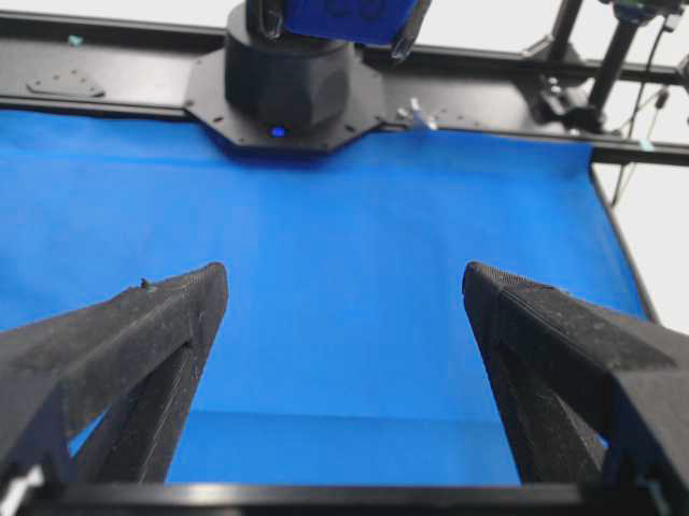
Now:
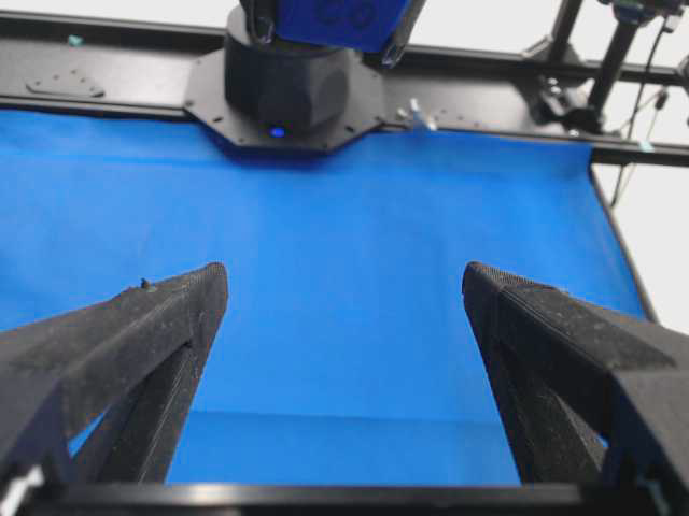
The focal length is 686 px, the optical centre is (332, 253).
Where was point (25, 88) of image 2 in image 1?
[25, 88]
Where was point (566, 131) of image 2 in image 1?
[567, 131]
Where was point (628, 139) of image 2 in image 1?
[628, 138]
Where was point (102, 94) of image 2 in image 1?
[103, 94]
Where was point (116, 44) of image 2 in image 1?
[116, 44]
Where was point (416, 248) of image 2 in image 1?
[416, 248]
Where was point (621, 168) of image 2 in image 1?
[622, 167]
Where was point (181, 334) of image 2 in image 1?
on the gripper
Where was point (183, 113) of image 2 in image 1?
[183, 113]
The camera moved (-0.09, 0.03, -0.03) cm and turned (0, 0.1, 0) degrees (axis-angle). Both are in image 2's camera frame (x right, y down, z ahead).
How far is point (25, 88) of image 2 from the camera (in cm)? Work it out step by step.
In image 1: (25, 88)
Lens distortion: small
With the camera's turn undone = (25, 88) rotated by (0, -0.1, 0) degrees = (24, 88)
Disparity in x = 24 - 25 = -1 px, too small to triangulate
Estimated depth ≈ 70.3 cm
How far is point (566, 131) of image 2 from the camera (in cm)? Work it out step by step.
In image 1: (567, 131)
Lens distortion: small
With the camera's turn undone = (567, 131) rotated by (0, -0.1, 0) degrees = (566, 131)
Disparity in x = 566 - 566 = 0 px, too small to triangulate
Estimated depth ≈ 74.9 cm
